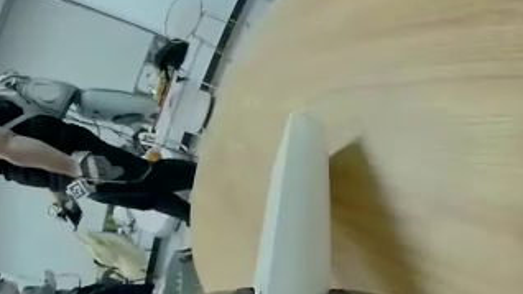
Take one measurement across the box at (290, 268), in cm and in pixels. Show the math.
True size ≈ 3.1 cm
Opposite edges: (257, 266), (329, 271)
Apparent size = √((329 - 257)² + (271 - 266)²) = 72 px
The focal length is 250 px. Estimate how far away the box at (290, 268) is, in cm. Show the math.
Depth = focal length × true size / apparent size = 250 × 3.1 / 72 = 10.8 cm
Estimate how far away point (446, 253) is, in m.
0.104
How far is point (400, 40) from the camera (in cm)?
15.4
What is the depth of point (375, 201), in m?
0.145
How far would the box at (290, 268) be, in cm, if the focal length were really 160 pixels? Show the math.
Depth = focal length × true size / apparent size = 160 × 3.1 / 72 = 6.9 cm
